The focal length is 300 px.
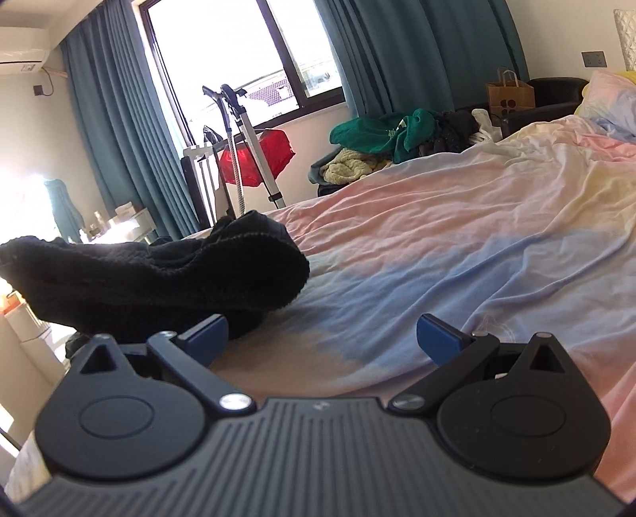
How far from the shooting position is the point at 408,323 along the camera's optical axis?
0.926 feet

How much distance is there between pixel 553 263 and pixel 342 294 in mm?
271

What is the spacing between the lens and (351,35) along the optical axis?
54.87 inches

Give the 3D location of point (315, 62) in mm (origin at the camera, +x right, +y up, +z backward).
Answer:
(-51, 1210, -1664)

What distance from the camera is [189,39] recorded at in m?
1.616

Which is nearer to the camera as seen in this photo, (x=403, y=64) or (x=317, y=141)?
(x=403, y=64)

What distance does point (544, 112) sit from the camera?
2.919 feet

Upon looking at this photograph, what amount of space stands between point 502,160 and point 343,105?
1.383m

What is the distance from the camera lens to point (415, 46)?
1419 mm

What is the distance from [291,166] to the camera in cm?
186.6

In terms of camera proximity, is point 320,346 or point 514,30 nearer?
point 320,346

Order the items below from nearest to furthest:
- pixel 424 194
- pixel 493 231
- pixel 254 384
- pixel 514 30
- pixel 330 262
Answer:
pixel 254 384, pixel 493 231, pixel 330 262, pixel 424 194, pixel 514 30

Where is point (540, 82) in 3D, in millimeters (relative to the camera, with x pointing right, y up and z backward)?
(1322, 1003, -1225)

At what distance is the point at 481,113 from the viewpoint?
4.042 ft

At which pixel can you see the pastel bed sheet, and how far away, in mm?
[457,247], 382 mm

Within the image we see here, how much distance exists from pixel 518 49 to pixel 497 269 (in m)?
2.065

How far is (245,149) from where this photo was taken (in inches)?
53.60

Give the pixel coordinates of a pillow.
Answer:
(612, 100)

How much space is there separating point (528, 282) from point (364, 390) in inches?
8.12
